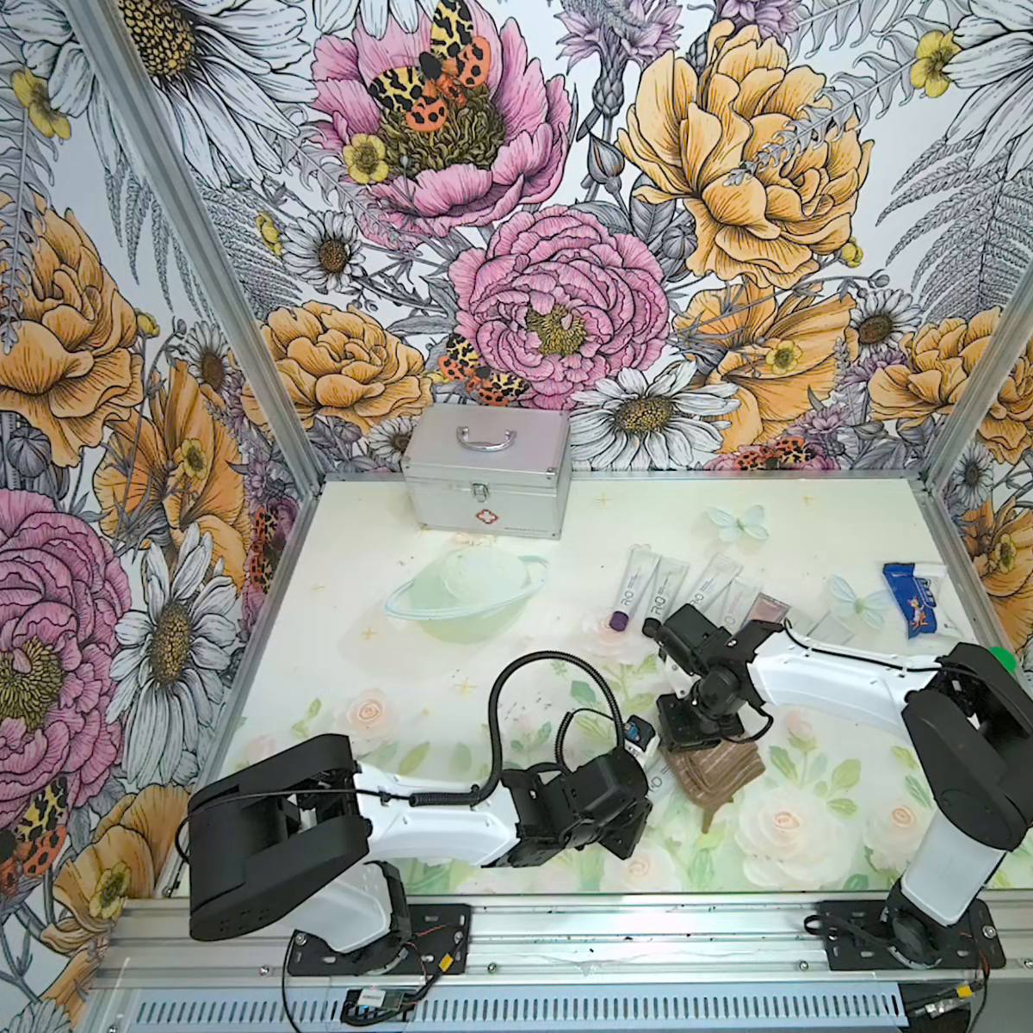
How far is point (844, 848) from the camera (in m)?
0.831
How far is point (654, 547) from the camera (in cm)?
113.5
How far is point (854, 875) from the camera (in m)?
0.809
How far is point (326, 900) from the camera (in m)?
0.537
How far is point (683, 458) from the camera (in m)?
1.259
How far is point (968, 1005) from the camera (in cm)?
71.7
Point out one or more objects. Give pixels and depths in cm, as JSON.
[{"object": "blue bandage packet", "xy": [912, 594], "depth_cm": 103.0}, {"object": "aluminium front rail", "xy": [567, 966], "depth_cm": 74.3}]
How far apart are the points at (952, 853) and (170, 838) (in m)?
0.938
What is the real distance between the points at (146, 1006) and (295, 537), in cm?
71.7
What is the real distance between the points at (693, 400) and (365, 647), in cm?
68.0
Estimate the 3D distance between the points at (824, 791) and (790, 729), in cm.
8.9
